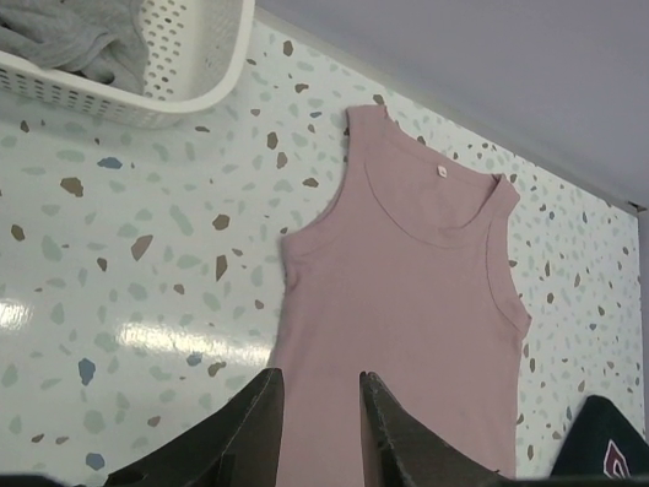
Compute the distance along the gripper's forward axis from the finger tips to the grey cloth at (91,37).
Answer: around 11.8 inches
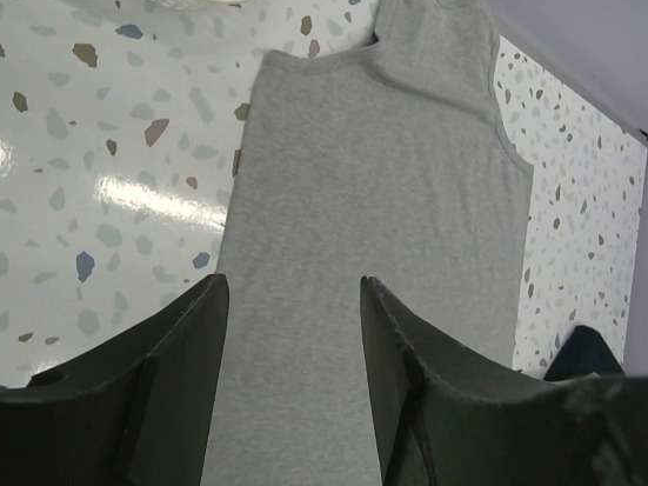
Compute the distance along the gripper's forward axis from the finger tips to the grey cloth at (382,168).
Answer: around 10.9 inches
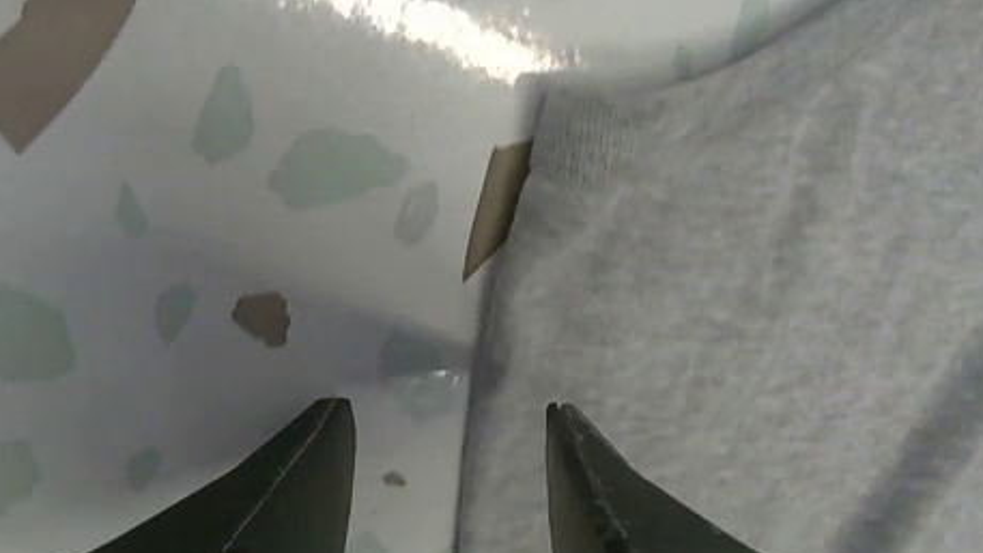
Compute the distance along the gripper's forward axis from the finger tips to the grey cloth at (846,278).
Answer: around 2.0 inches
